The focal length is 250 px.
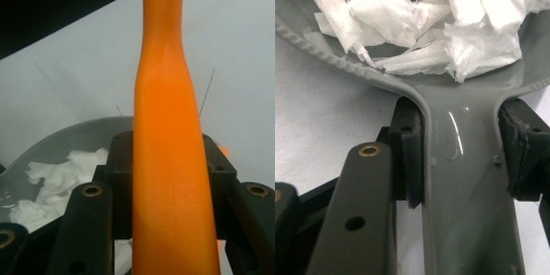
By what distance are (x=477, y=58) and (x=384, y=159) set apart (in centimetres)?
6.2

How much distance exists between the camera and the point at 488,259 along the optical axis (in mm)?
70

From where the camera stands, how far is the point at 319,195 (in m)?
0.070

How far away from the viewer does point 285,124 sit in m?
0.104

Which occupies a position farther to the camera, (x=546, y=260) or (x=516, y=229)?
(x=546, y=260)

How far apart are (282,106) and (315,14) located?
3.9 centimetres

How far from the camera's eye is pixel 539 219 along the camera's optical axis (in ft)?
0.388

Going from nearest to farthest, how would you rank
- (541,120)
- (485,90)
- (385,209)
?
(385,209) → (541,120) → (485,90)

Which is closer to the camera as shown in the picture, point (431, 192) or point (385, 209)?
point (385, 209)

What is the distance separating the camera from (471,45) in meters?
0.100

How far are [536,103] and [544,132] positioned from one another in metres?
0.072

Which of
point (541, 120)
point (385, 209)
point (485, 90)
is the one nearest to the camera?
point (385, 209)

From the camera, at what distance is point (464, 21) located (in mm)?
94

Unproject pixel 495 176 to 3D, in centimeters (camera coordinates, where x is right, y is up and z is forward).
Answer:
(2.8, -1.3, 8.0)

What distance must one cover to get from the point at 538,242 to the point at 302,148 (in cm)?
11.6

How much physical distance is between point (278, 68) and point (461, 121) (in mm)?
78

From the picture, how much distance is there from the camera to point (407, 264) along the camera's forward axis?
101mm

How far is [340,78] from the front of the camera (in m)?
0.112

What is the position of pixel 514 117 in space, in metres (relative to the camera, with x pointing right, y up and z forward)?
(0.034, 0.007, 0.081)

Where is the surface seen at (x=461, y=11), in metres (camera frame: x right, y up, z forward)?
(0.019, 0.049, 0.094)

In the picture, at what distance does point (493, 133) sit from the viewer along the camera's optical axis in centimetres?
8.6

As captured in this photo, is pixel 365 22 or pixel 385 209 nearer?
pixel 385 209
